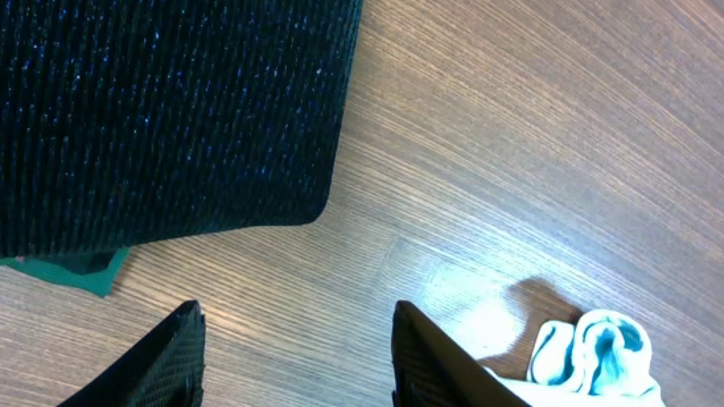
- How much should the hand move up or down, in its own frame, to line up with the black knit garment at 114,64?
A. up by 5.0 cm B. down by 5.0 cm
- A
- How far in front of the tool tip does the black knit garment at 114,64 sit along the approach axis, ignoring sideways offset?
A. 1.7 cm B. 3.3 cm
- B
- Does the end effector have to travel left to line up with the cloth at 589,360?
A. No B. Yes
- A
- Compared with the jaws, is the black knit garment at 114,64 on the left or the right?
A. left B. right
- A
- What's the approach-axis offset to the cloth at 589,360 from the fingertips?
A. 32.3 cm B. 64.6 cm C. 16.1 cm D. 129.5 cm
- C
